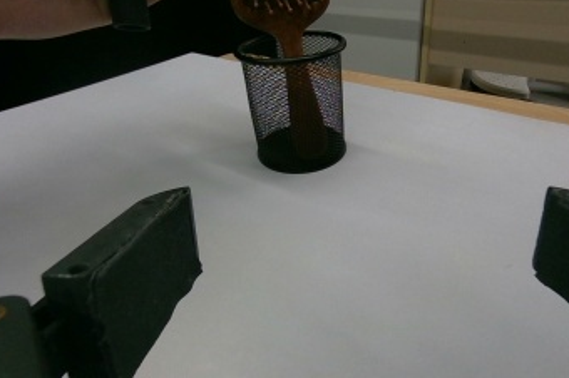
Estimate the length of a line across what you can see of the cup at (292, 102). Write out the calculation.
Physical size: about 7.8 cm
Opposite edges: (248, 102), (342, 102)
Apparent size = 342 - 248 = 94 px
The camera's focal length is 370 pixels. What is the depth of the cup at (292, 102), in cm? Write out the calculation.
Distance = focal length * physical size / apparent size = 370 * 7.8 / 94 = 30.7 cm
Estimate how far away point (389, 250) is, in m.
0.235
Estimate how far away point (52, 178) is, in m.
0.324
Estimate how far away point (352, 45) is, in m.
1.611
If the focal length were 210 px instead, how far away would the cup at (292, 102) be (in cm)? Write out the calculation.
Distance = focal length * physical size / apparent size = 210 * 7.8 / 94 = 17.4 cm
